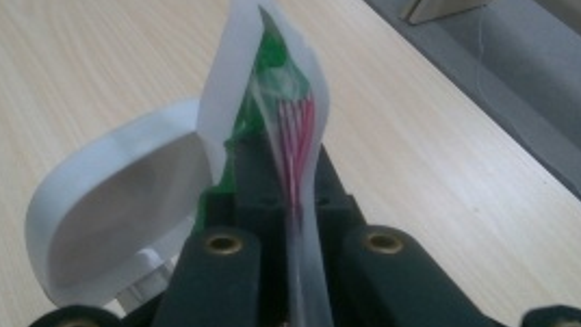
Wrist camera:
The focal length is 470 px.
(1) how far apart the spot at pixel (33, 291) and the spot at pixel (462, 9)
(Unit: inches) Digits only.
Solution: 82.3
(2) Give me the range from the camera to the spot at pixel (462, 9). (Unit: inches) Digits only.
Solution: 79.6
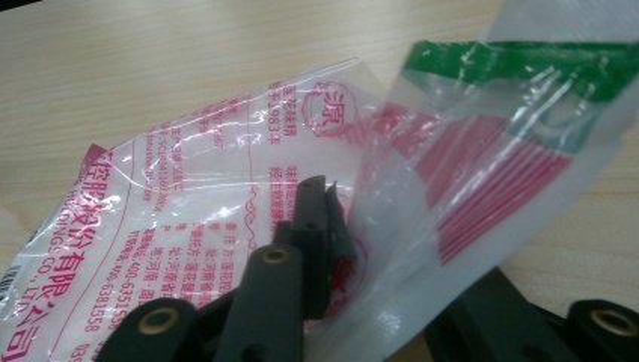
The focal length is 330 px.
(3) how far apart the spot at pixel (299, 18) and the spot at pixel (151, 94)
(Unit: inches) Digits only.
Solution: 5.0
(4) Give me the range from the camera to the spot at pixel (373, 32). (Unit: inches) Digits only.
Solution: 8.4
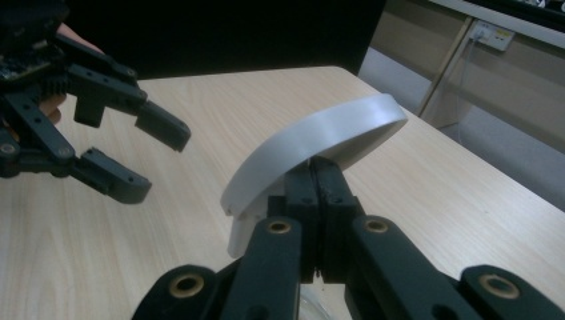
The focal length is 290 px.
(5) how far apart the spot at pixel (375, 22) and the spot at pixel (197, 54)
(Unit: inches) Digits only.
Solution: 31.8
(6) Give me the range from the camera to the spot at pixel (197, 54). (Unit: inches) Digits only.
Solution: 35.4
